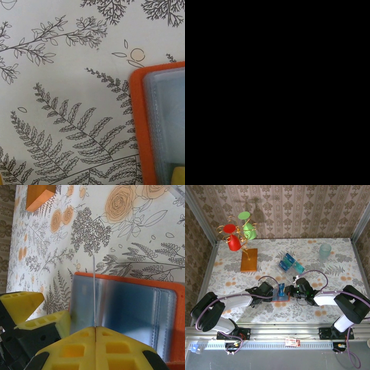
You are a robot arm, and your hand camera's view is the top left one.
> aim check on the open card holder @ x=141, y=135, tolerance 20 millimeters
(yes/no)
No
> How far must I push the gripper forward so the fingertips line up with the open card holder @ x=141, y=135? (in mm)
About 17 millimeters
